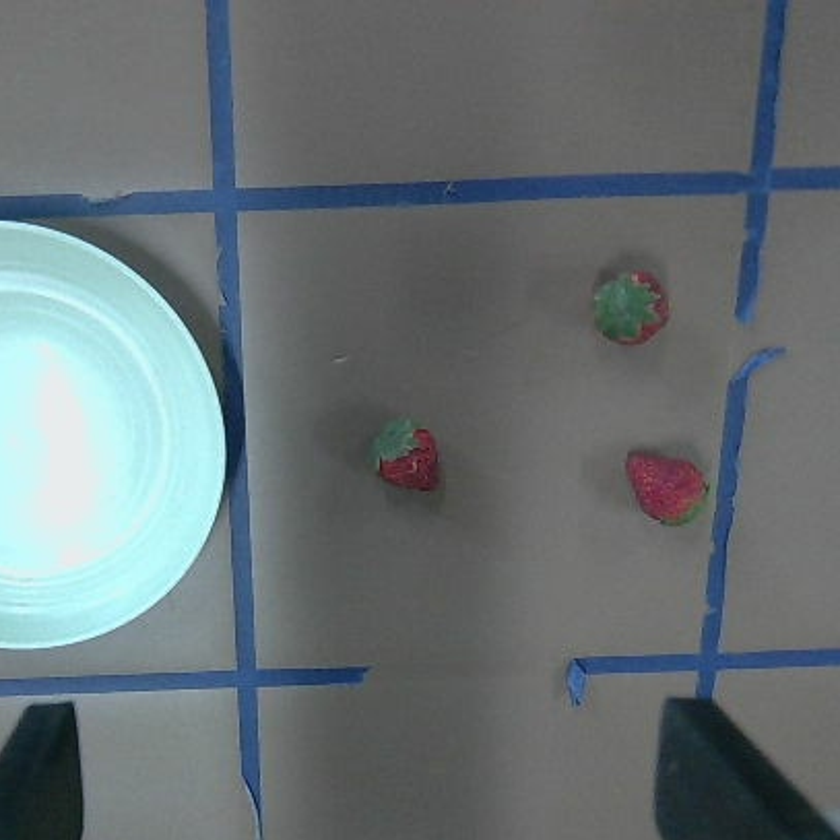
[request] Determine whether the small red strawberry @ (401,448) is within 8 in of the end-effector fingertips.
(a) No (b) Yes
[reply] a
